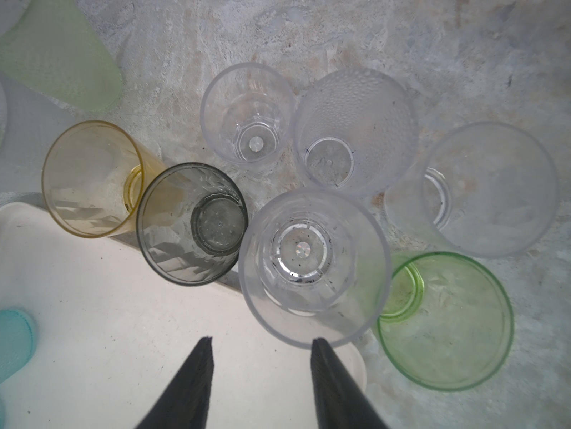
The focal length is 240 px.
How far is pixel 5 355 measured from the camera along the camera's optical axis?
0.189 meters

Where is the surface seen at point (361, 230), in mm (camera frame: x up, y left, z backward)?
(-9, -44, -149)

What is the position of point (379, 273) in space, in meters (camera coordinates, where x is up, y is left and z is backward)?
(-0.031, -0.052, -0.142)

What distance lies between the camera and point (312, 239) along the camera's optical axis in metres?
0.224

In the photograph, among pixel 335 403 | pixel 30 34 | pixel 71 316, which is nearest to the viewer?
pixel 335 403

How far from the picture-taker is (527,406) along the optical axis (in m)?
0.223

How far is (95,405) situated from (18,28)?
29.4 centimetres

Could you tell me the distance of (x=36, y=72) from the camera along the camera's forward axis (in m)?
0.151

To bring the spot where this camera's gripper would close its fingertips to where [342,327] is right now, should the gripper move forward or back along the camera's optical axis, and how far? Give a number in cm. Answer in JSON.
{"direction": "forward", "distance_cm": 5.0}

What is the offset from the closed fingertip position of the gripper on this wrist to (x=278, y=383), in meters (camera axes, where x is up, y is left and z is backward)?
(-0.093, -0.003, -0.125)

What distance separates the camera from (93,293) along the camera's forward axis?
0.723ft

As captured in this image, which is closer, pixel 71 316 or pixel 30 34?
pixel 30 34

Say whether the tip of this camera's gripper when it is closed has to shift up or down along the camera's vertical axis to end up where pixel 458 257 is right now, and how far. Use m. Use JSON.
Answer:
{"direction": "up", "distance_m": 0.027}

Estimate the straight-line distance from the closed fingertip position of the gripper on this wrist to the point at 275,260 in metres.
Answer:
0.131

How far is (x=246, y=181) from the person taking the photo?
228mm

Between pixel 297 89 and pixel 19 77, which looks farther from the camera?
pixel 297 89

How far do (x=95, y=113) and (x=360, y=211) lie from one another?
0.270m

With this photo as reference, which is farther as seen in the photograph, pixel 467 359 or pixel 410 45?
pixel 410 45

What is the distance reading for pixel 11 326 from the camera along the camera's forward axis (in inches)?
7.85

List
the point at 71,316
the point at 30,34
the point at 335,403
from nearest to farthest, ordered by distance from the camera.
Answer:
1. the point at 335,403
2. the point at 30,34
3. the point at 71,316

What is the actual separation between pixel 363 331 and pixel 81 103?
28.4 centimetres

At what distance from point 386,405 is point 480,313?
124 millimetres

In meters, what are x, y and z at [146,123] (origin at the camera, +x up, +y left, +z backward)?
(0.085, 0.140, -0.229)

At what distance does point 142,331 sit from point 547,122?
15.87 inches

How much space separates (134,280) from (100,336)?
0.062 m

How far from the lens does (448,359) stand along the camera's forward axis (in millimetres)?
166

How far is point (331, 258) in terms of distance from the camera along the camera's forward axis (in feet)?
0.734
